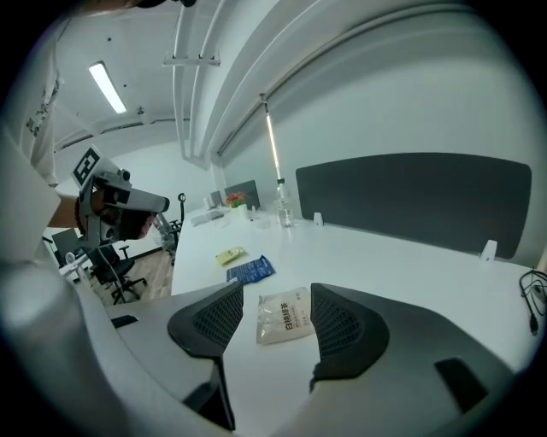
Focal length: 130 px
Question: What distance is the spot at pixel column 378, row 207 from the camera at? Spell it out.
Answer: Three hundred twenty-nine millimetres.

Question: Quick one: depth of the spot at pixel column 312, row 133? Spell it out.
Answer: Seven hundred six millimetres.

Question: Seen from the camera, which is farther off, the spot at pixel column 307, row 200 or the spot at pixel column 348, row 282?
Answer: The spot at pixel column 307, row 200.

Question: Depth reading at the spot at pixel column 200, row 199? Spell it out.
Answer: Two thousand eight hundred eighty-seven millimetres.

Question: Is the camera closer to the spot at pixel column 229, row 155 than to the spot at pixel column 275, row 267? Answer yes or no.
Answer: No.

Question: need distance the spot at pixel column 229, row 155 to the spot at pixel column 348, row 282
Spell it out.
Answer: Two thousand two hundred sixty-three millimetres.

Question: How much distance lies between the spot at pixel column 312, row 133 and the spot at pixel column 200, row 199, point to point? Spell it out.
Answer: Two thousand nine hundred seventy millimetres.

